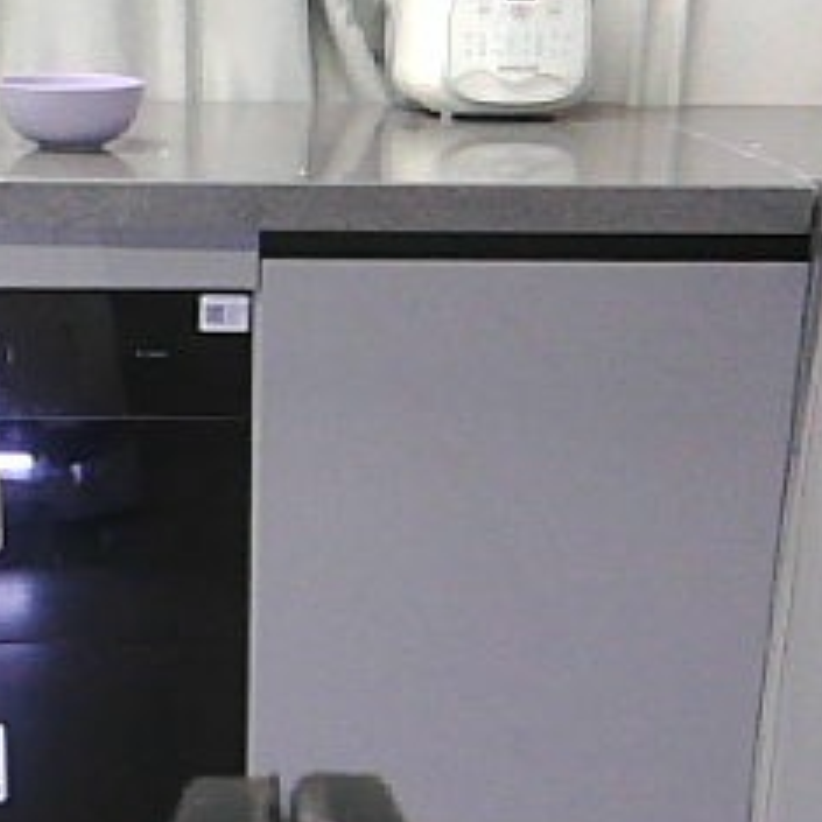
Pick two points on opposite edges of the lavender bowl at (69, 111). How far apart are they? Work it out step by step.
Real span: about 11.4 cm
Edges: (5, 111), (134, 111)
Span in pixels = 134 - 5 = 129 px
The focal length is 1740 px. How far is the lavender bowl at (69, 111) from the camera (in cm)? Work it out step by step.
Depth = focal length * real span / span in pixels = 1740 * 11.4 / 129 = 153.8 cm
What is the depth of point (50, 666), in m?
1.475
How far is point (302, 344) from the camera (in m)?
1.393
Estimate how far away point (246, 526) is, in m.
1.448
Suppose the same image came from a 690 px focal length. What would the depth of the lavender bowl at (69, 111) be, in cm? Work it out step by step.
Depth = focal length * real span / span in pixels = 690 * 11.4 / 129 = 61.0 cm
